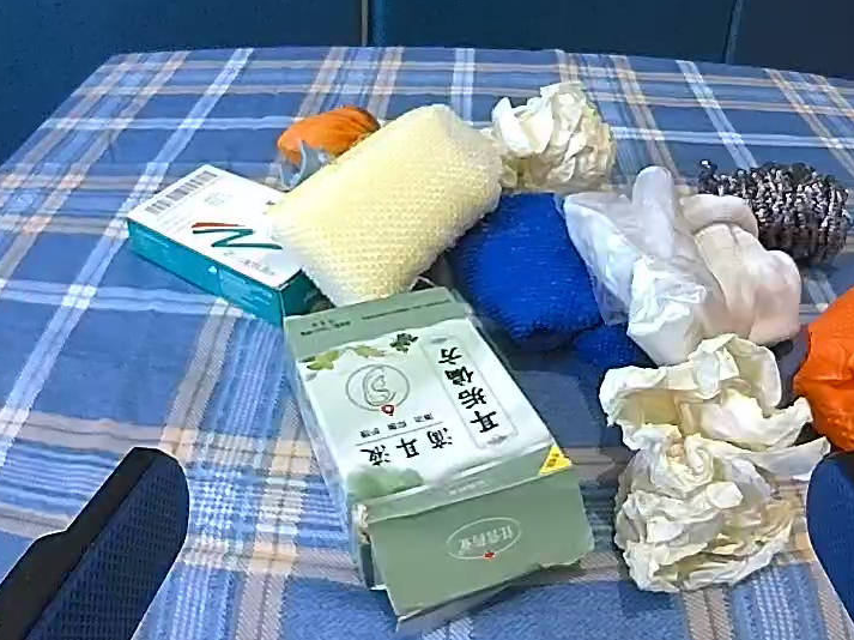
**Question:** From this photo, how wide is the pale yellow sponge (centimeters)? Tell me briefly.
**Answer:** 5.1 centimetres wide.

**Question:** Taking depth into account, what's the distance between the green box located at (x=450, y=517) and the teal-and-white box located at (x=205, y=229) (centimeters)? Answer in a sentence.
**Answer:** It comes to 16.2 centimetres.

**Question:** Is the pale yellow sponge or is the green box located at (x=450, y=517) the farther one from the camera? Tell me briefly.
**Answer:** the pale yellow sponge

